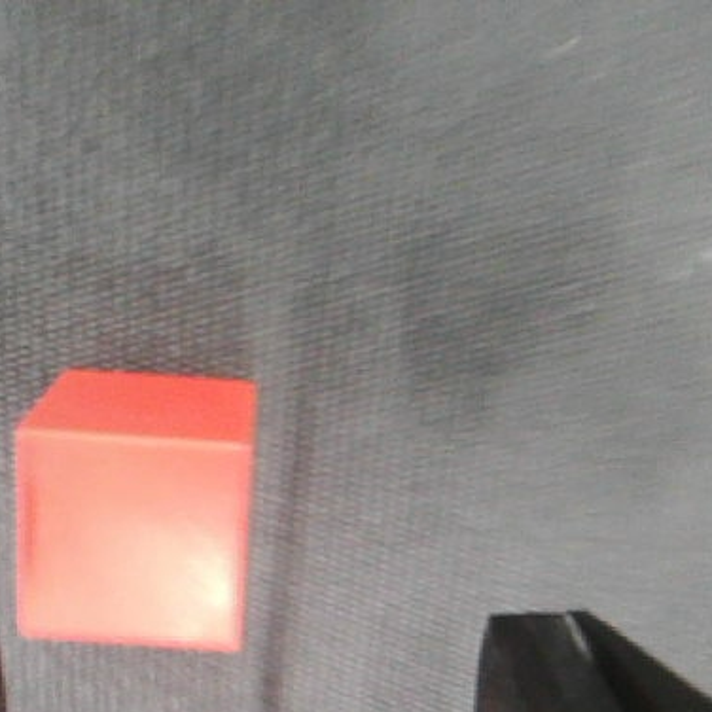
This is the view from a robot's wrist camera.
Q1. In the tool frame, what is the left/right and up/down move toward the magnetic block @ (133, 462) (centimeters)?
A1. Left by 1.3 cm, up by 2.0 cm

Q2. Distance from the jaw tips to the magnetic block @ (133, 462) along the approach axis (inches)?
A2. 0.6 in

